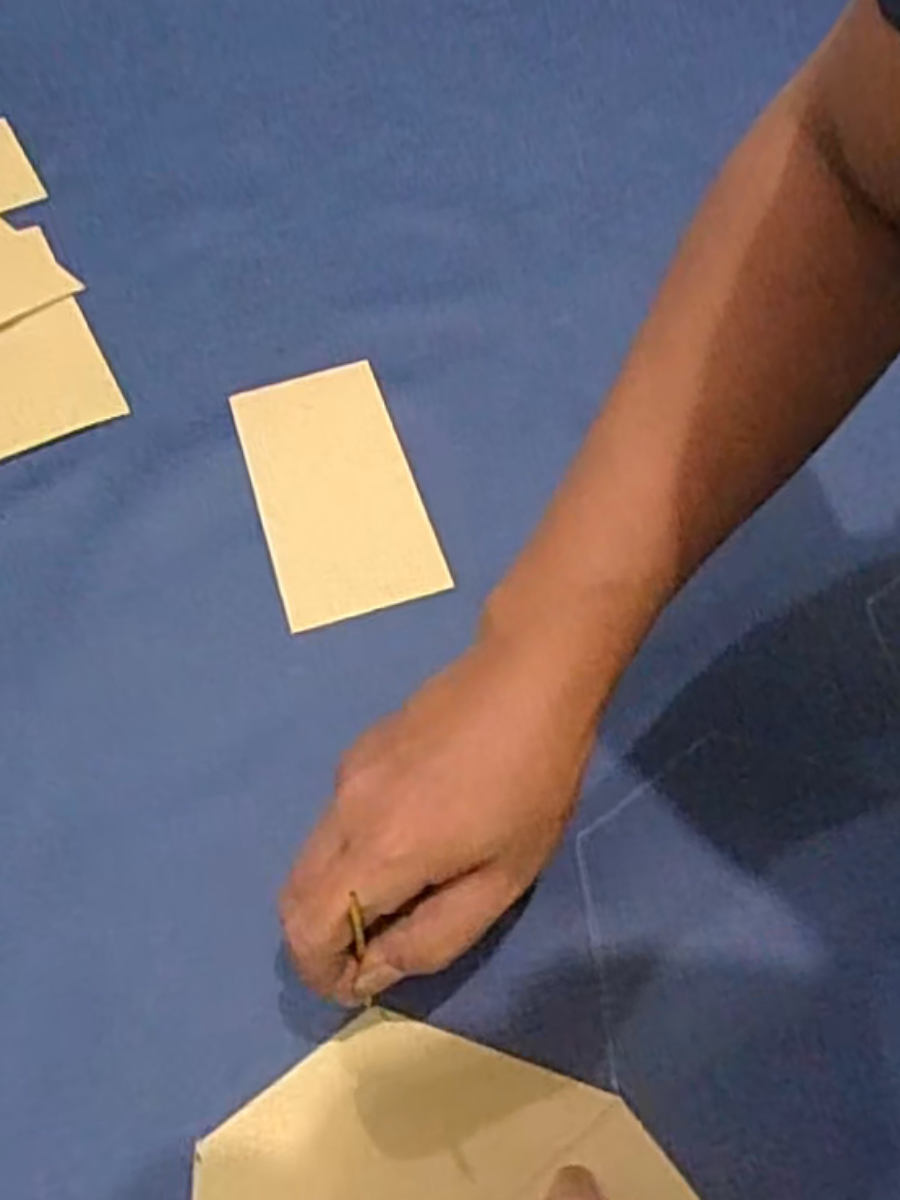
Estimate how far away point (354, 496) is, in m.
0.540
